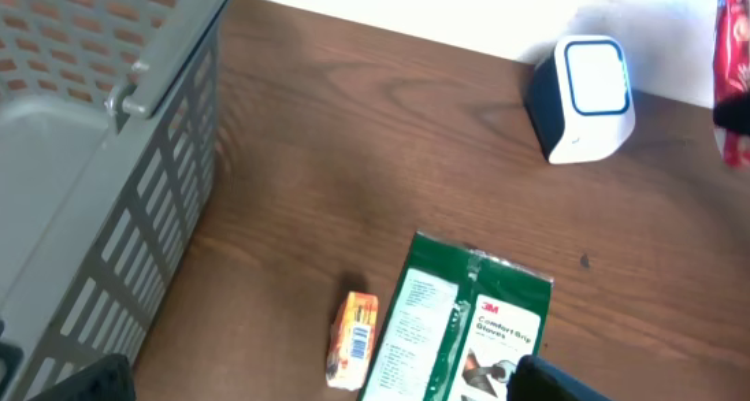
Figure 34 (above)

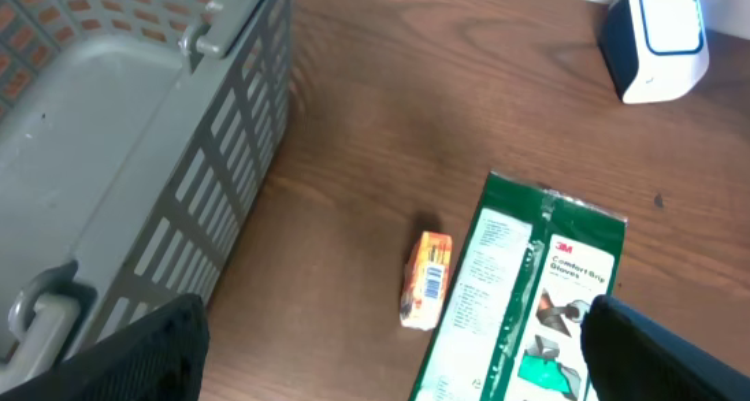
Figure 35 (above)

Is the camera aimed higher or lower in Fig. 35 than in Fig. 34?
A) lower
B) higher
A)
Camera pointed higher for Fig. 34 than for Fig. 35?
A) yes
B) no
A)
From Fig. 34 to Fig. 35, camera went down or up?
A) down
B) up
A)
